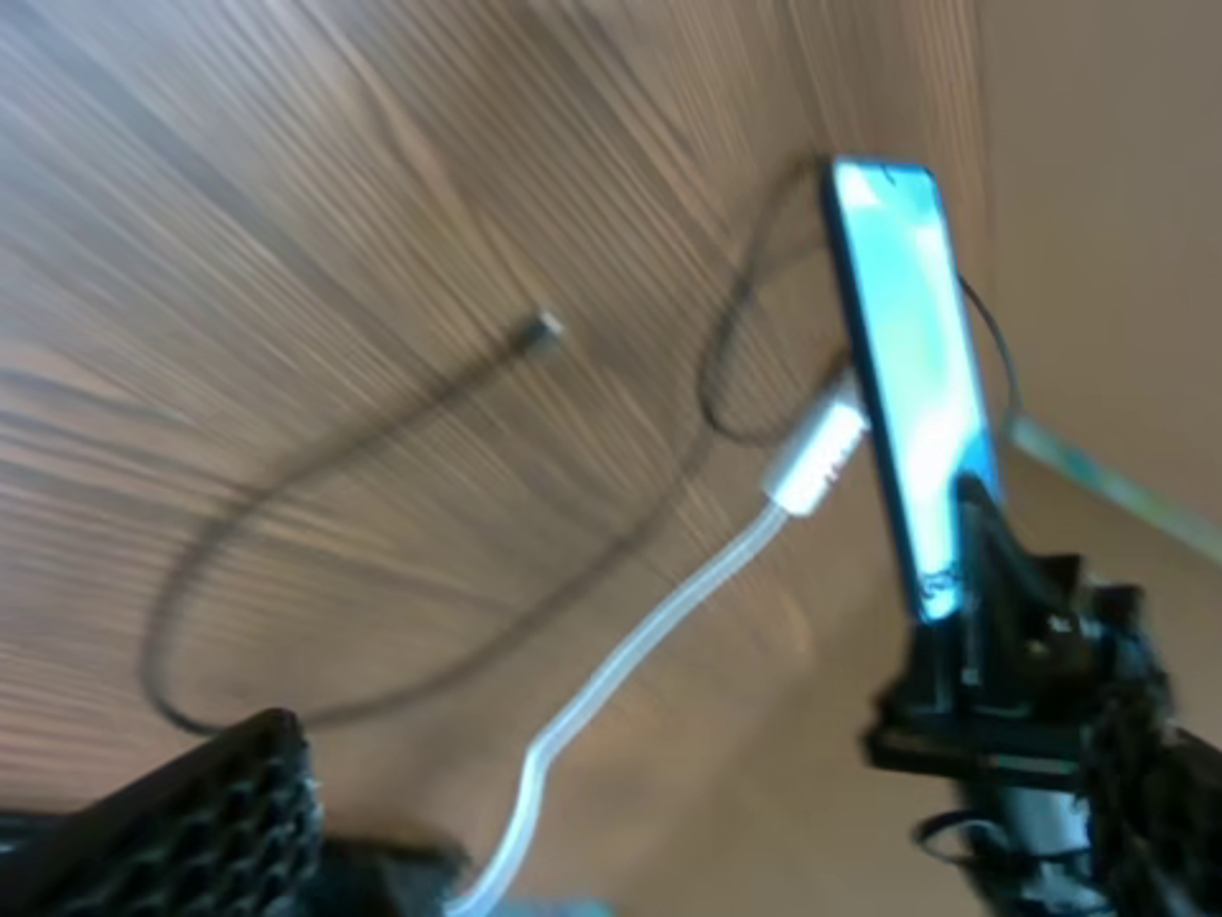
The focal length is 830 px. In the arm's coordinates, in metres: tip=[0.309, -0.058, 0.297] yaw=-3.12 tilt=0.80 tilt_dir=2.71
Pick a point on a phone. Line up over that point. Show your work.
Phone: pixel (884, 205)
Spot straight below the gripper: (11, 59)
Error right in the image: about 0.199 m
Error up in the image: about -0.042 m
Image right, in the arm's axes = (cos(yaw), sin(yaw)) = (cos(-3.12), sin(-3.12)) = (-1.000, -0.022)
Image up, in the arm's axes = (-sin(yaw), cos(yaw)) = (0.022, -1.000)
Move = error right * image right + error up * image up = 0.199 * (-1.000, -0.022) + (-0.042) * (0.022, -1.000) = (-0.200, 0.038) m
Target = tip + move = (0.309, -0.058) + (-0.200, 0.038) = (0.109, -0.020) m
Distance to move = sqrt((-0.200)^2 + 0.038^2) = 0.204 m
Lined up to begin with (within 0.02 m)? 0.204 >= 0.02, so no
